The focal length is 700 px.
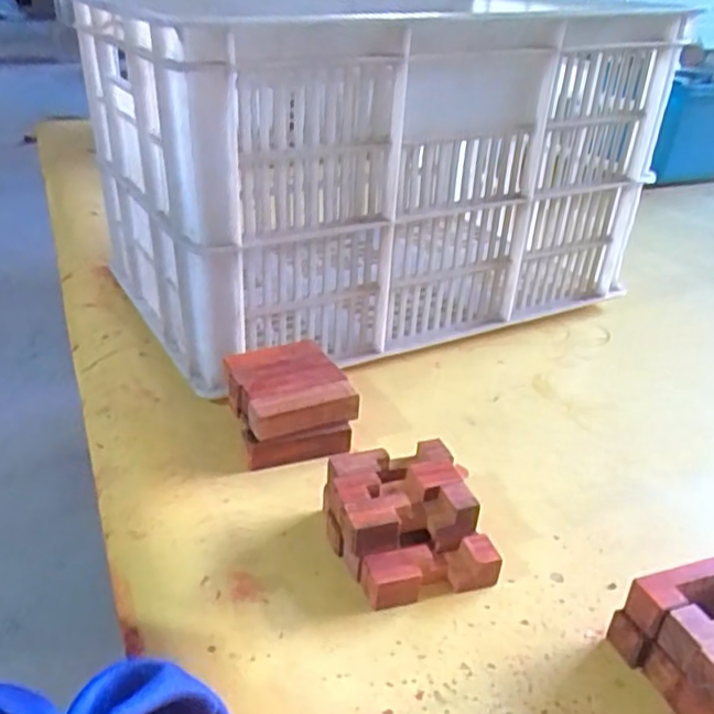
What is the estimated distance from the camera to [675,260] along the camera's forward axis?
823 millimetres

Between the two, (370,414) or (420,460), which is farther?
(370,414)

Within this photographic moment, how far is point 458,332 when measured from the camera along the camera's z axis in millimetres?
652

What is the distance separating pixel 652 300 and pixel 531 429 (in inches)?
11.74

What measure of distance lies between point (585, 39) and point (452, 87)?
4.09 inches

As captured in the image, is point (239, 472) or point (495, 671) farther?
point (239, 472)

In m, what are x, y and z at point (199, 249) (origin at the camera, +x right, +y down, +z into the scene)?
(-0.111, -0.076, 0.497)

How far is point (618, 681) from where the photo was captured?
1.151 ft

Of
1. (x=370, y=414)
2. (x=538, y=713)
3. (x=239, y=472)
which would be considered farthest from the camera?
(x=370, y=414)

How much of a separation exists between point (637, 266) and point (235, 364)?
503 millimetres

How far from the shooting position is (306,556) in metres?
0.410

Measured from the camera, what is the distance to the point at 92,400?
1.834ft

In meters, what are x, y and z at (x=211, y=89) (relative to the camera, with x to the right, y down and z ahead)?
(-0.093, -0.170, 0.453)

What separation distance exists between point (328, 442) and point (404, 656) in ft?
0.557

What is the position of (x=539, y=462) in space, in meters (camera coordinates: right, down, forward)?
(0.129, 0.075, 0.501)

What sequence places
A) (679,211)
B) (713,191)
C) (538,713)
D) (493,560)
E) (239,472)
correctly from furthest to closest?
(713,191)
(679,211)
(239,472)
(493,560)
(538,713)

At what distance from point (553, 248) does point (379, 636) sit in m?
0.431

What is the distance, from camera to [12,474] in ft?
5.179

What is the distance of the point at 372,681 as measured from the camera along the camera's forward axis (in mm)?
341

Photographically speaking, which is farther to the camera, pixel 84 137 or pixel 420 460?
pixel 84 137

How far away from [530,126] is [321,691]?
0.460 meters

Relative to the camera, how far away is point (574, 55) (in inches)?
22.19

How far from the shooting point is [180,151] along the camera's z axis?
481 mm
